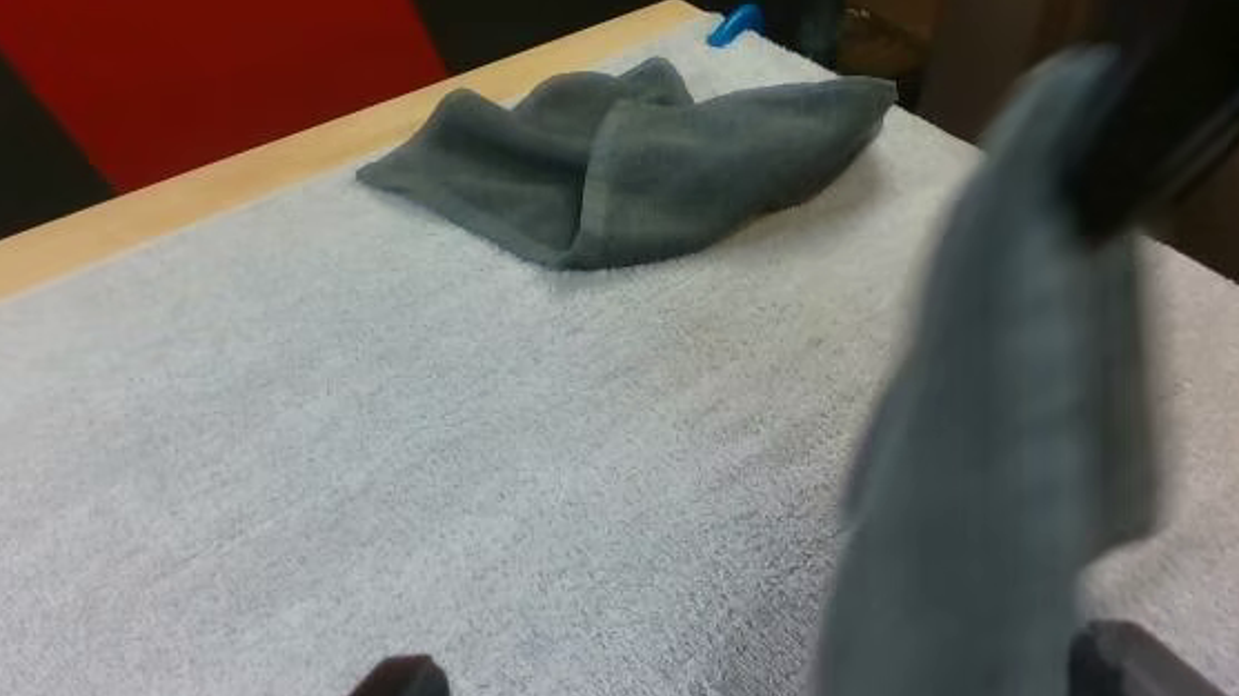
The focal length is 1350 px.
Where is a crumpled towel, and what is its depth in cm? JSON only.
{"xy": [617, 158], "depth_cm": 67.9}
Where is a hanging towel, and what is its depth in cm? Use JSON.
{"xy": [1004, 423], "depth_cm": 29.9}
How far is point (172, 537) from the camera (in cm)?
51.4
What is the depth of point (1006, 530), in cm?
29.7
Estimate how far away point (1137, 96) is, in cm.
29.7
